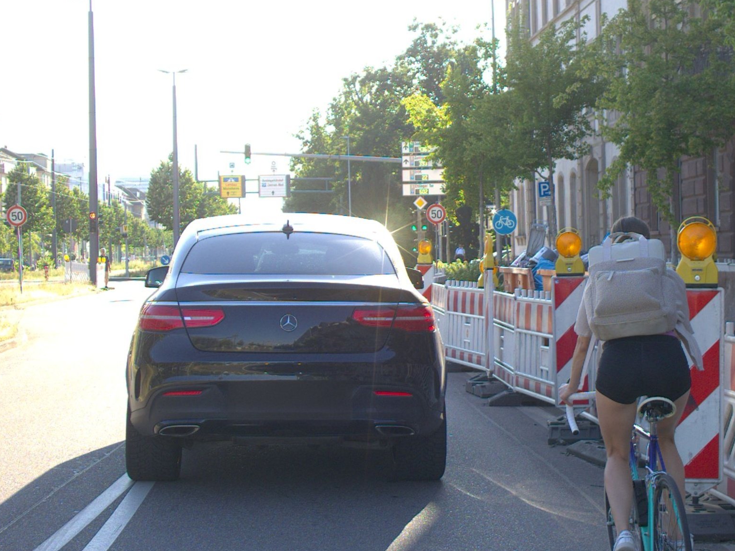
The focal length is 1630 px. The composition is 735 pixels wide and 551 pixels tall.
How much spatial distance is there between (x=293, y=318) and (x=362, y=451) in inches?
52.2

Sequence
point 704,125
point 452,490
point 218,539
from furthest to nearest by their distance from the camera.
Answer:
point 704,125, point 452,490, point 218,539

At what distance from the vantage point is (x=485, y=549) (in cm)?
834

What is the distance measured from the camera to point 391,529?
8.87 metres

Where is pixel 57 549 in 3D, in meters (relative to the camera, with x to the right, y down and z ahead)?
(-1.56, 1.37, 8.18)

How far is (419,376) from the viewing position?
9.32 metres

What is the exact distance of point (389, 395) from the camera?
30.5 ft

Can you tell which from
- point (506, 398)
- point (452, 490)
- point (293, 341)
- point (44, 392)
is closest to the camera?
point (293, 341)

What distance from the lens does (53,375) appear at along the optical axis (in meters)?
19.2

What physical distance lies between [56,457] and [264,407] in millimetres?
3060

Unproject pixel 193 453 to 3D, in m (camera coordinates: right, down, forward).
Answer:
(-1.08, 1.11, 10.19)

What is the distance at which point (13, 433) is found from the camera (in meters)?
13.3

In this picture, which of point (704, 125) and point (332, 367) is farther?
point (704, 125)

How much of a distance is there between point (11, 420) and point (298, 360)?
613 cm

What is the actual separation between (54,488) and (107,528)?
135cm

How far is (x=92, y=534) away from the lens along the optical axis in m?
8.67

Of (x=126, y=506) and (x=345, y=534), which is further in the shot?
(x=126, y=506)

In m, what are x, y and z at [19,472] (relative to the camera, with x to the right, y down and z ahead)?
(-2.37, 1.33, 11.08)

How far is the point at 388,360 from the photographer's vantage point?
933 centimetres

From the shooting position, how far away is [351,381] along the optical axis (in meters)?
9.26

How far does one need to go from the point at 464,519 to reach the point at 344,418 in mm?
881

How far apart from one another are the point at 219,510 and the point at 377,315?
1.44 meters

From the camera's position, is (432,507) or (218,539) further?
(432,507)
